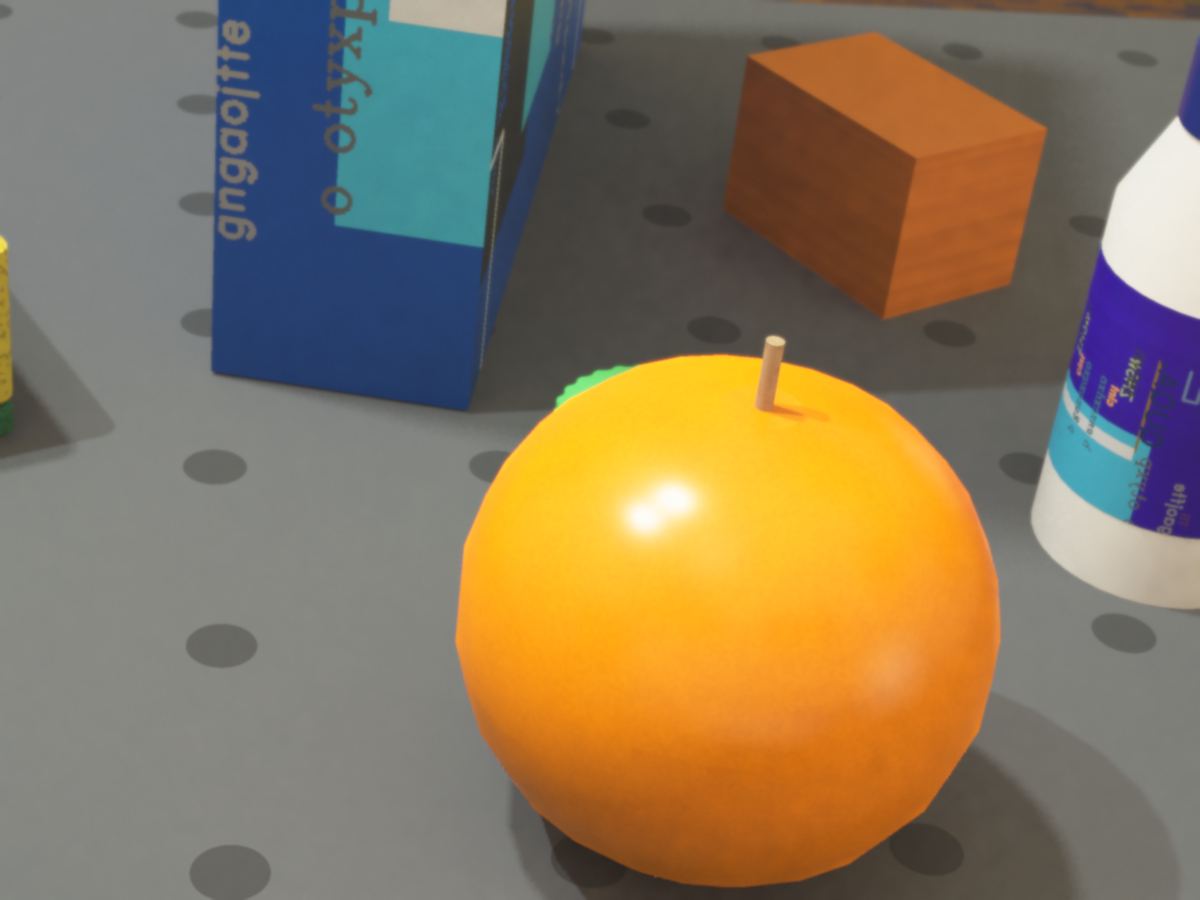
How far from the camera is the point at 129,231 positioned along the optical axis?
464mm

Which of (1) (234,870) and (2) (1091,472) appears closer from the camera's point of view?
(1) (234,870)

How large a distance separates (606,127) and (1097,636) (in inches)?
8.17

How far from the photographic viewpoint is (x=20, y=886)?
0.994 feet

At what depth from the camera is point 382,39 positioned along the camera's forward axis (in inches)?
14.95

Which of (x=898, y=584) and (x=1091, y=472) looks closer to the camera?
(x=898, y=584)

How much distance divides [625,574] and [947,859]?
0.270 ft

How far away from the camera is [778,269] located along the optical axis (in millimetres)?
482

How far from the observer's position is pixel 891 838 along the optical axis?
33.1cm

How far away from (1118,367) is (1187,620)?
0.05 meters

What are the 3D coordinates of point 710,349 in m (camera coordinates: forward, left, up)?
(0.449, -0.022, 0.020)

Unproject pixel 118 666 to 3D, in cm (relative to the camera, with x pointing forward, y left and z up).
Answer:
(34.5, 7.5, -3.4)

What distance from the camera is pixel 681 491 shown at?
0.28 m

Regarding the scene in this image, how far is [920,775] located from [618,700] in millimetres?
43

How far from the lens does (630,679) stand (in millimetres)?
279

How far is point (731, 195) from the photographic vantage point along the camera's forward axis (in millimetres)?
500

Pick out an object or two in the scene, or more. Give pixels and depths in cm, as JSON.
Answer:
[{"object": "block", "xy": [881, 172], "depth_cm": 45.8}]

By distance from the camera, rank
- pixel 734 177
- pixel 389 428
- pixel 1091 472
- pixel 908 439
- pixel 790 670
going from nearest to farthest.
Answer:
pixel 790 670 < pixel 908 439 < pixel 1091 472 < pixel 389 428 < pixel 734 177
